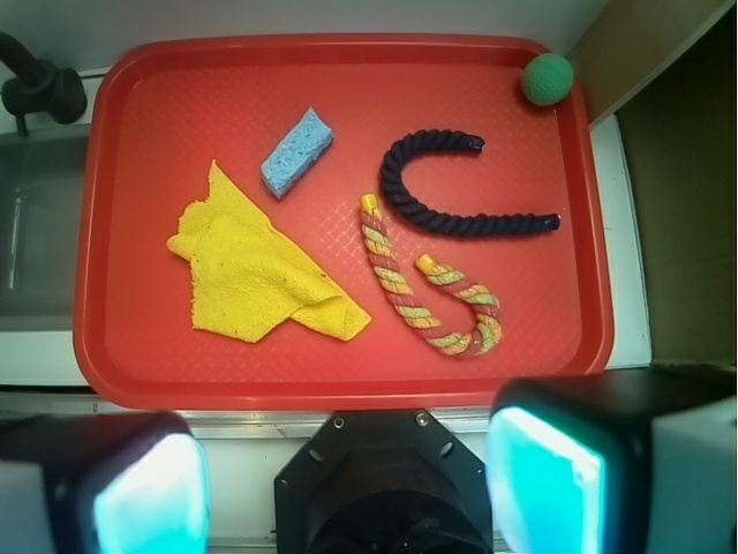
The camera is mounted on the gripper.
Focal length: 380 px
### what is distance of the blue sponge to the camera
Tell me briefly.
286mm or so.

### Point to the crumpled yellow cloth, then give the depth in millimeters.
x=255, y=270, 270mm

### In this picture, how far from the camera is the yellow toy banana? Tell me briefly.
I can't see the yellow toy banana here.

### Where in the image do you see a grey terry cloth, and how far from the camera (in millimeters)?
No grey terry cloth in view, so I can't say.

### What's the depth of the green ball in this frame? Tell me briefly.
Maybe 280mm.

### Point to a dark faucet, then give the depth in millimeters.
x=40, y=87, 271mm

